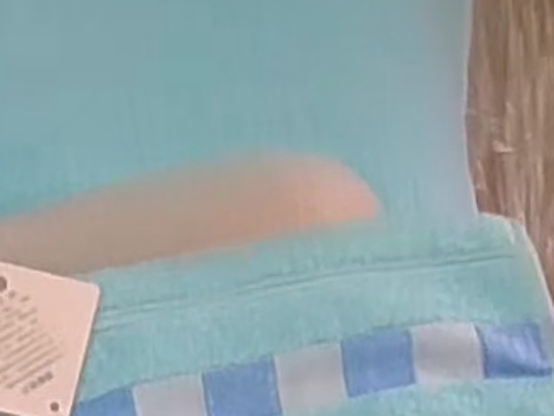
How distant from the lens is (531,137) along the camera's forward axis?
2.666 feet

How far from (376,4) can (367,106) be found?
2.76 inches

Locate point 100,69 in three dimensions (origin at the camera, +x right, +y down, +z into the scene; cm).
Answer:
(-9.7, -7.6, 56.5)

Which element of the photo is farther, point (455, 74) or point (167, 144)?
point (455, 74)

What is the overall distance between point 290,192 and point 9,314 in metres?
0.147

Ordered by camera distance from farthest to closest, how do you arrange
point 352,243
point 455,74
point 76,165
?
point 455,74
point 76,165
point 352,243

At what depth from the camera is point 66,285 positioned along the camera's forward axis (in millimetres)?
359

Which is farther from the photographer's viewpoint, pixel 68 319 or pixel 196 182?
pixel 196 182

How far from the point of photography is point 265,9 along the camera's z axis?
0.587 metres

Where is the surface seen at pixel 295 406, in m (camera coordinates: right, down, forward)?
(0.006, 0.069, 0.358)

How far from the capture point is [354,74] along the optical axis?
58.3 cm

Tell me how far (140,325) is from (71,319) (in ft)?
0.079

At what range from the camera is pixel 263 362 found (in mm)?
357

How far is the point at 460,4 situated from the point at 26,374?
0.479 metres

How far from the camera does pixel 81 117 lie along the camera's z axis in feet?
1.809

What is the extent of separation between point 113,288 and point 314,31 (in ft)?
0.865

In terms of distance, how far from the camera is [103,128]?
0.552 m

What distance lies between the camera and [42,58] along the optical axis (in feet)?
1.847

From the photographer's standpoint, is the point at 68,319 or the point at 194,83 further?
the point at 194,83

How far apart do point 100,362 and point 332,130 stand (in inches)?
9.76

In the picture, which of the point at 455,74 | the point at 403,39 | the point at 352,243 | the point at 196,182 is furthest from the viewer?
the point at 455,74

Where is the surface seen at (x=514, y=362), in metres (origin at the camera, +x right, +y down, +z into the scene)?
(0.084, 0.055, 0.370)

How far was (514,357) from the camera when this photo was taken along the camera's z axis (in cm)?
37.1
